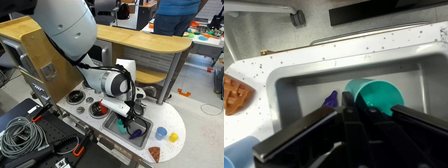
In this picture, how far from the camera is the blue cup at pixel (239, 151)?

Roughly 212 mm from the viewpoint.

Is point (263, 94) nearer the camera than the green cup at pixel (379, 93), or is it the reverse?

the green cup at pixel (379, 93)

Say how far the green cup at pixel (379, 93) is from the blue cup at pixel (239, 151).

About 188 mm, straight-line.

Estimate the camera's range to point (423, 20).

I'd estimate 711 mm.

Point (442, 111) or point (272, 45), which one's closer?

Closer: point (442, 111)

